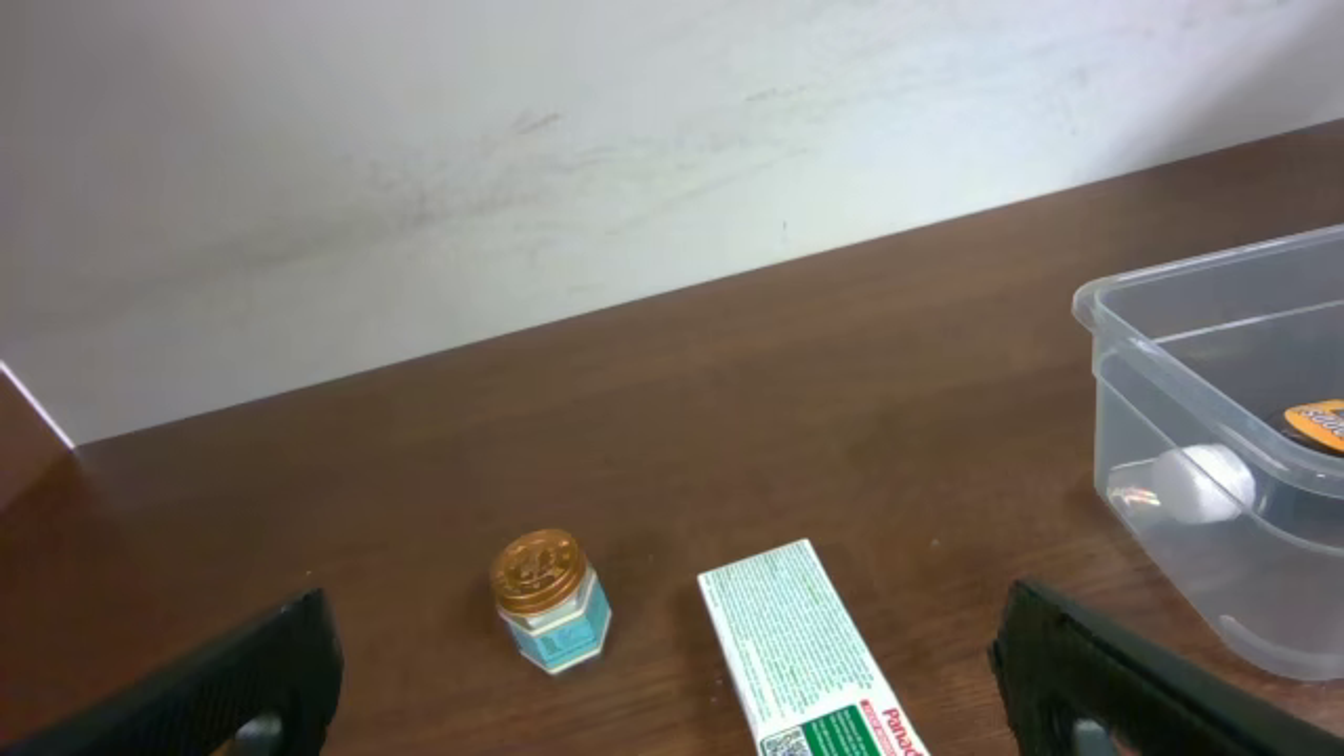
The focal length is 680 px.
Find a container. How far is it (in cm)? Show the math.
Location: (1214, 326)
Edges: (1208, 257), (1208, 622)
Size in the image = 622 − 257 = 365 px
Actual size ≈ 14.0 cm
Distance = focal length × actual size ÷ size in the image = 680 × 14.0 ÷ 365 = 26.1 cm
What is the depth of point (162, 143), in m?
0.520
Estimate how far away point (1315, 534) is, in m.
0.192
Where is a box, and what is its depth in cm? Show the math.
Location: (813, 691)
Edges: (738, 691), (864, 645)
Size in the image = √((864 − 738)² + (691 − 645)²) = 134 px
Actual size ≈ 4.7 cm
Distance = focal length × actual size ÷ size in the image = 680 × 4.7 ÷ 134 = 23.9 cm
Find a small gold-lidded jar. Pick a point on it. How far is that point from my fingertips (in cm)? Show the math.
Where the fingertips would meet: pixel (666, 621), depth ≈ 9.5 cm
Small gold-lidded jar: pixel (542, 578), depth ≈ 27.9 cm
Forward = object depth − fingertip depth = 27.9 − 9.5 = 18.4 cm
Right of the fingertips ≈ -5.3 cm
Down from the fingertips ≈ 4.8 cm
Total distance = √(forward² + right² + down²) = √(18.4² + (-5.3)² + 4.8²) = 19.7 cm
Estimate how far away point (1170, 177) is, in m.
0.583
